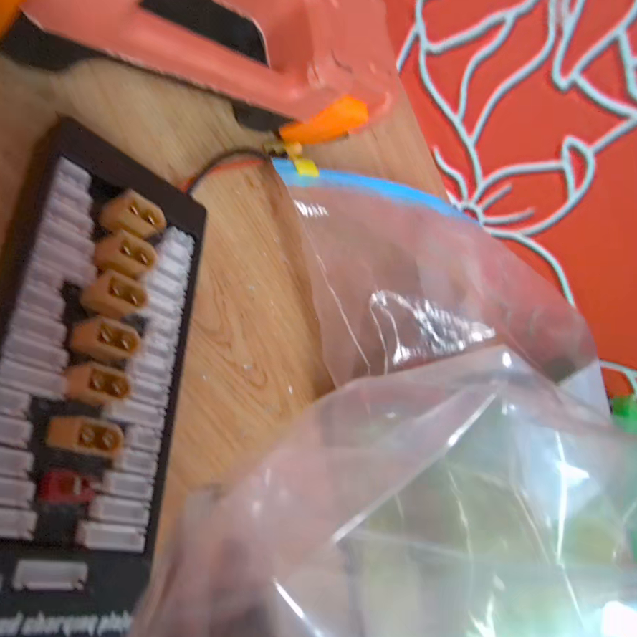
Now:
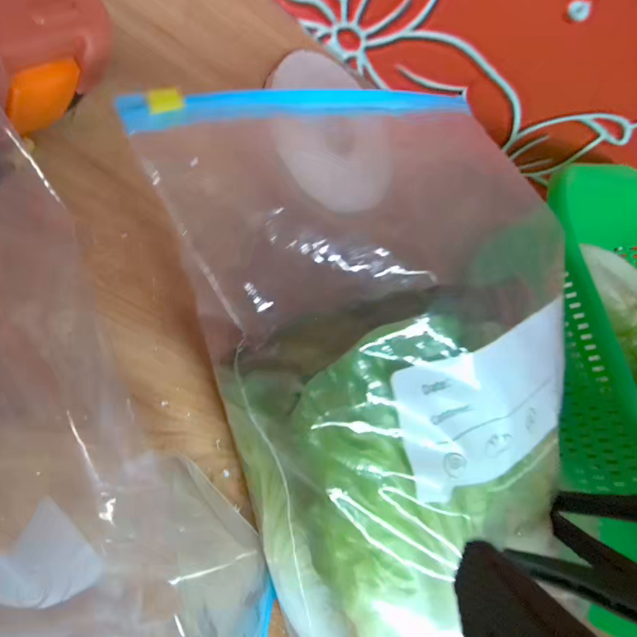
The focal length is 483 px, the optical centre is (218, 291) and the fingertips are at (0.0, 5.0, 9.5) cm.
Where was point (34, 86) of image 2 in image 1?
[342, 110]
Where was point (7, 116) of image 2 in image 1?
[311, 119]
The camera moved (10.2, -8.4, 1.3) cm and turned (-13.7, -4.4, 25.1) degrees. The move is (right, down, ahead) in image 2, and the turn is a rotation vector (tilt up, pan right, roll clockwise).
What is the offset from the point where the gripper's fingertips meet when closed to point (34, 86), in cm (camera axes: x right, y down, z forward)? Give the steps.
Match in image 1: (342, 110)
Lens distortion: small
With the camera's turn undone = (342, 110) rotated by (13.7, 4.4, -25.1) degrees = (271, -92)
Parallax in x = 271 - 34 = 237 px
Pixels from centre = 271 - 218 = 53 px
Depth = (focal length * move right - pixels from centre * move ahead) / parallax = (483 * 10.2 - 53 * 1.3) / 237 = (4926.6 - 68.9) / 237 = 4857.7 / 237 = 20.5 cm
Right of the camera ≈ -7.8 cm
Down from the camera ≈ -8.2 cm
Offset = (right, down, depth) - fingertips = (-7.8, -8.2, 20.5) - (0.0, 5.0, 9.5) = (-7.8, -13.2, 11.0) cm
Between the fingers? no
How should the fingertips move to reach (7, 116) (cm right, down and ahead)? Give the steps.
Match in image 1: (311, 119)
Lens distortion: small
With the camera's turn undone = (311, 119) rotated by (13.7, 4.4, -25.1) degrees = (242, -63)
Parallax in x = 242 - 7 = 235 px
Pixels from centre = 242 - 218 = 24 px
Depth = (focal length * move right - pixels from centre * move ahead) / parallax = (483 * 10.2 - 24 * 1.3) / 235 = (4926.6 - 31.2) / 235 = 4895.4 / 235 = 20.8 cm
Right of the camera ≈ -9.2 cm
Down from the camera ≈ -7.1 cm
Offset = (right, down, depth) - fingertips = (-9.2, -7.1, 20.8) - (0.0, 5.0, 9.5) = (-9.2, -12.1, 11.3) cm
Between the fingers? no
